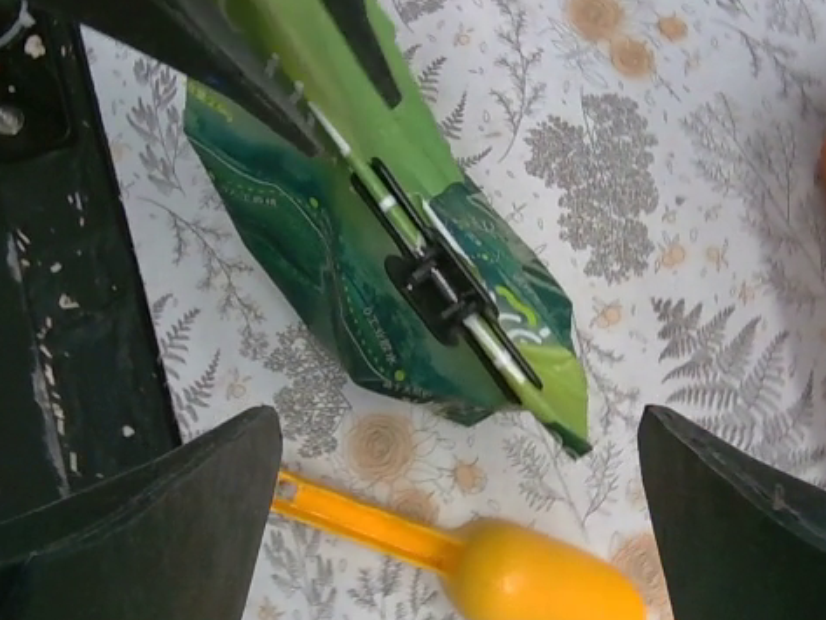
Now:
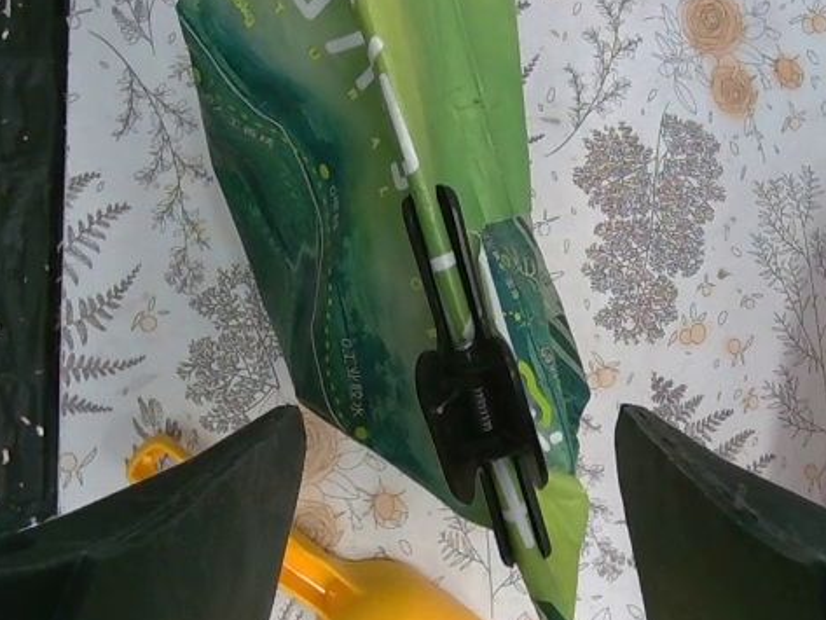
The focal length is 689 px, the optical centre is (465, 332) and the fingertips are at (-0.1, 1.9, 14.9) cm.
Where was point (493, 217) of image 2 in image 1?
[436, 190]
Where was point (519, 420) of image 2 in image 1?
[466, 282]
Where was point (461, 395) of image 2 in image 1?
[425, 278]
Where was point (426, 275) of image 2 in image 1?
[381, 217]
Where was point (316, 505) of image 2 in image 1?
[410, 492]
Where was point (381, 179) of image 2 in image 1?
[343, 181]
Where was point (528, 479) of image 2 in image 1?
[501, 331]
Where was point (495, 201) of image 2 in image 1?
[433, 180]
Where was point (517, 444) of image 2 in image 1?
[473, 300]
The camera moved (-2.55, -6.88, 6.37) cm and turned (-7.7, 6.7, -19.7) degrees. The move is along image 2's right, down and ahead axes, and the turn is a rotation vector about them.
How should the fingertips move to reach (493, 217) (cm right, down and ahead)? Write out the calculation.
Same point in image 1: (436, 190)
Lens distortion: small
Without the rotation = (436, 190) rotated by (7.7, -6.7, 19.7) degrees = (422, 75)
Parallax in y = 75 - 217 = -142 px
Pixels from centre = 75 - 332 = -257 px
Depth = (focal length * move down - pixels from centre * move ahead) / parallax = (689 * (-6.88) - (-257) * 6.37) / (-142) = (-4740.32 - (-1637.09)) / (-142) = -3103.23 / (-142) = 21.9 cm
Right of the camera = (x - centre x) * depth / focal length = (493 - 465) * 21.9 / 689 = 0.9 cm
Down from the camera = (y - centre y) * depth / focal length = (217 - 332) * 21.9 / 689 = -3.7 cm
Offset = (right, down, depth) - fingertips = (0.9, -3.7, 21.9) - (-0.1, 1.9, 14.9) = (1.0, -5.6, 7.0) cm
Between the fingers? no
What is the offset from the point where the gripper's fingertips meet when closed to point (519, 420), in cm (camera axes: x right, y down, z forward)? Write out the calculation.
Same point in image 1: (466, 282)
Lens distortion: small
Without the rotation = (466, 282) rotated by (7.7, -6.7, 19.7) degrees = (419, 178)
Parallax in y = 178 - 420 = -242 px
Pixels from centre = 178 - 332 = -154 px
Depth = (focal length * move down - pixels from centre * move ahead) / parallax = (689 * (-6.88) - (-154) * 6.37) / (-242) = (-4740.32 - (-980.98)) / (-242) = -3759.34 / (-242) = 15.5 cm
Right of the camera = (x - centre x) * depth / focal length = (519 - 465) * 15.5 / 689 = 1.2 cm
Down from the camera = (y - centre y) * depth / focal length = (420 - 332) * 15.5 / 689 = 2.0 cm
Offset = (right, down, depth) - fingertips = (1.2, 2.0, 15.5) - (-0.1, 1.9, 14.9) = (1.3, 0.1, 0.6) cm
Between the fingers? yes
